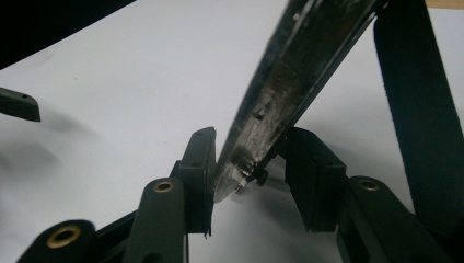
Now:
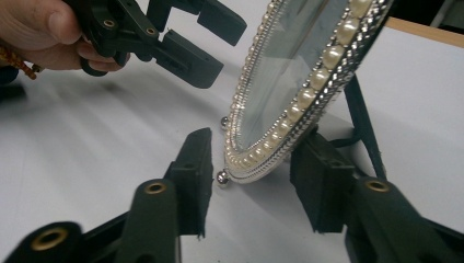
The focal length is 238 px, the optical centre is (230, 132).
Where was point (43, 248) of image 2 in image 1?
on the gripper
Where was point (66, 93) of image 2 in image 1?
[31, 170]
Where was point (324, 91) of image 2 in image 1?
moved
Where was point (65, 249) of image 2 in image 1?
on the gripper
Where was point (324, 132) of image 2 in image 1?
[359, 154]
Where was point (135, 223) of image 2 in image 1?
on the gripper
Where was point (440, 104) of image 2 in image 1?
out of view
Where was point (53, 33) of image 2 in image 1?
out of view
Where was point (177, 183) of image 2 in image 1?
on the gripper
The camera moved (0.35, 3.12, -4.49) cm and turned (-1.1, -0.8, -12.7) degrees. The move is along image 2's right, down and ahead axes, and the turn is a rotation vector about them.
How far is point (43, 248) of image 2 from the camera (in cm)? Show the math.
Same point in image 1: it moves with the camera, so can't triangulate
Depth by eye ≈ 5.5 cm
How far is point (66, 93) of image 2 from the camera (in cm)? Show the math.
Same point in image 1: (31, 170)
Lens distortion: small
Corrected for the turn = (31, 170) rotated by (1.1, 0.8, 12.7) degrees = (34, 121)
Parallax in x = 34 - 66 = -32 px
Pixels from centre = 34 - 230 = -196 px
Depth = (focal length · move right - pixels from centre · move ahead) / parallax = (238 · 0.35 - (-196) · (-4.49)) / (-32) = (83.3 - 880.04) / (-32) = -796.74 / (-32) = 24.9 cm
